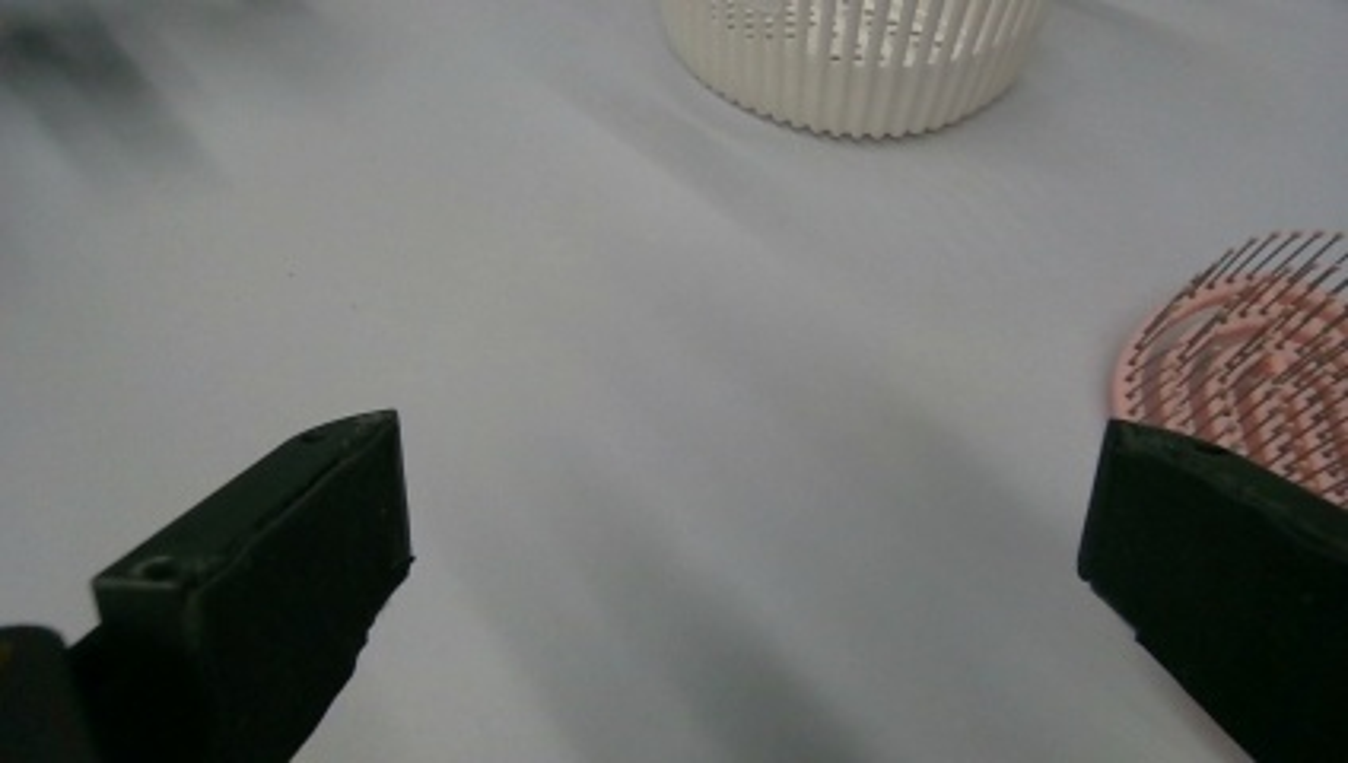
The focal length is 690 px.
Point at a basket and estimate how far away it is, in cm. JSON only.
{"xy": [859, 65], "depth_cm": 22.0}
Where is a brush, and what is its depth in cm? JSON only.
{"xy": [1241, 325], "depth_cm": 17.9}
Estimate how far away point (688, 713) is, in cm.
15.0
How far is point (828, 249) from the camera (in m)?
0.222
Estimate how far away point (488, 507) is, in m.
0.181
